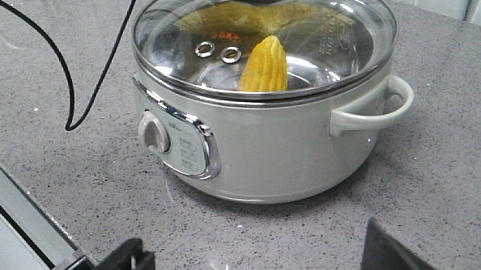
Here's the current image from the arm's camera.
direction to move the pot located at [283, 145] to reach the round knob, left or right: left
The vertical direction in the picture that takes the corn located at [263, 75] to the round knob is down.
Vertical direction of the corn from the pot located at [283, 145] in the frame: up
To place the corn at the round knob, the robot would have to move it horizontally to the left in the image.
